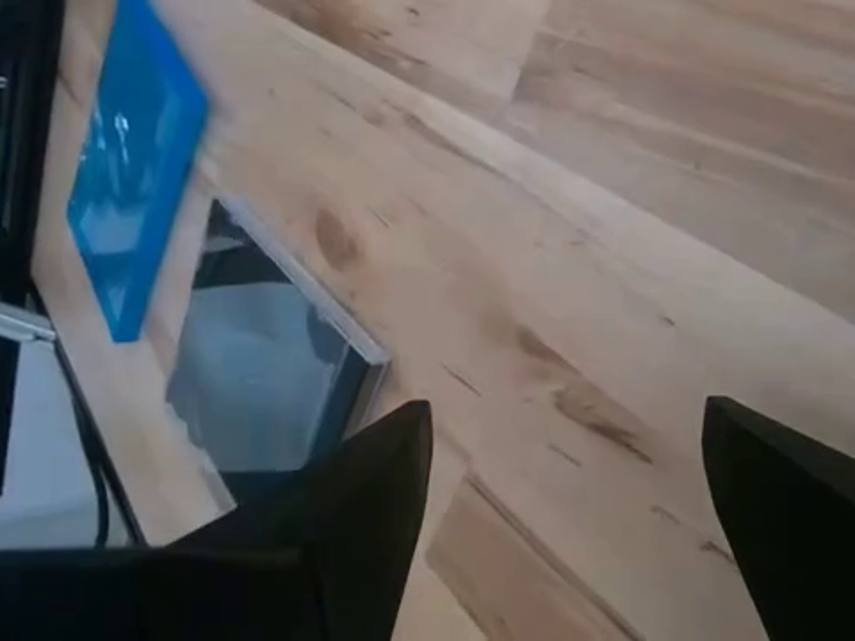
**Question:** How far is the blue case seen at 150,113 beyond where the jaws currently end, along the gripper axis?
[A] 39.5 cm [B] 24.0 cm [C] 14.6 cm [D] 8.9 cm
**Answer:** [B] 24.0 cm

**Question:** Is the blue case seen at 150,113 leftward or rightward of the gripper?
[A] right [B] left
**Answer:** [B] left

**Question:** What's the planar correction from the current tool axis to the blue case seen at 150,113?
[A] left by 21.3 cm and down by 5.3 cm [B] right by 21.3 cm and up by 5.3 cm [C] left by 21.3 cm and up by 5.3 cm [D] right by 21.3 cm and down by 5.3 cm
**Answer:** [C] left by 21.3 cm and up by 5.3 cm

